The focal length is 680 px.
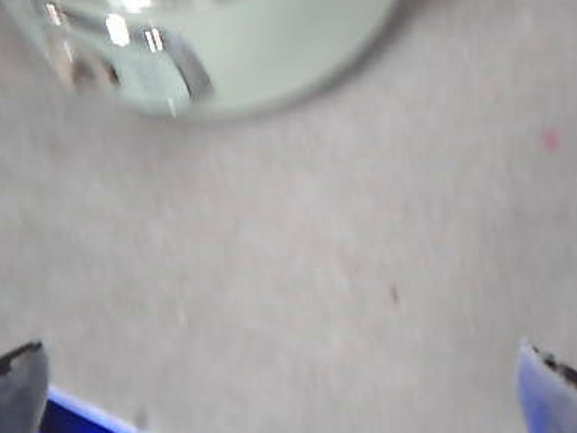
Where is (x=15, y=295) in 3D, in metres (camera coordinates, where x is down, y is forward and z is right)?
(0.048, 0.416, -0.165)

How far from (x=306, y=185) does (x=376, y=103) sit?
0.07 meters

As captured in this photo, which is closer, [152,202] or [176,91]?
[176,91]

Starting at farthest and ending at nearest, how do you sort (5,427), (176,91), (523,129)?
(523,129) > (176,91) > (5,427)

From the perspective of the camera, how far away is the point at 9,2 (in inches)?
13.56

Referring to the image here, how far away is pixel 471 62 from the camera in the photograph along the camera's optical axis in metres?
0.43

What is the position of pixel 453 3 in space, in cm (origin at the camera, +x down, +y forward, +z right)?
(-13.8, 44.4, 10.7)

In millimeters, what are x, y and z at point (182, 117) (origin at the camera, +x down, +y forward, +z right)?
(-63, 438, -68)

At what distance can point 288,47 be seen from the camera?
0.36 meters

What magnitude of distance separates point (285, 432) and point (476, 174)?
18.9cm

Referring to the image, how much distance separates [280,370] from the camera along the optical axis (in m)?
0.39

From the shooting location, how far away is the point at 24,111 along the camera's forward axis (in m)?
0.45

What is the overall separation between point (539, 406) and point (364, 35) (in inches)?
12.32

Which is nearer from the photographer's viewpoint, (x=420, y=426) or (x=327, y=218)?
(x=420, y=426)

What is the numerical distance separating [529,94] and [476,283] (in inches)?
4.90

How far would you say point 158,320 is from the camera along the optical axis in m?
0.41

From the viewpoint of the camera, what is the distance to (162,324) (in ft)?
1.32

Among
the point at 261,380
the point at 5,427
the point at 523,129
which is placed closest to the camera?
the point at 5,427

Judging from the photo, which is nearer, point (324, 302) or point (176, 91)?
point (176, 91)

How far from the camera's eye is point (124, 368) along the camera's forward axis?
0.40m

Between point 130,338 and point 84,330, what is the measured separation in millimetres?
29

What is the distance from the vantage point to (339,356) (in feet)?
1.28

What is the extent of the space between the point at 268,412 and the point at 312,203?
126 mm
